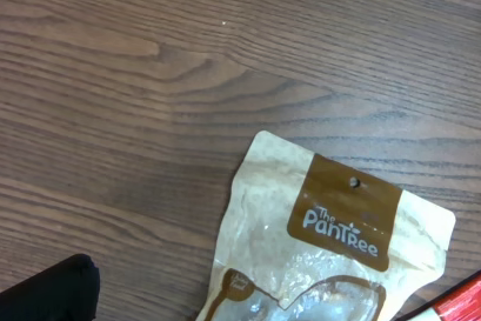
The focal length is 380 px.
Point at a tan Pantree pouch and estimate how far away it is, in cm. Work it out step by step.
Location: (332, 246)
Opposite edges: (218, 240), (405, 299)
Apparent size = √((405 - 218)² + (299 - 240)²) = 196 px
Physical size ≈ 13.5 cm
Depth = focal length · physical size / apparent size = 380 · 13.5 / 196 = 26.2 cm
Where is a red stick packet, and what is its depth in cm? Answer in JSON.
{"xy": [465, 309], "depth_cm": 26.6}
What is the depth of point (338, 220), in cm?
25.4
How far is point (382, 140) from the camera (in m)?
0.283
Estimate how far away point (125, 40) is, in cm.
28.3
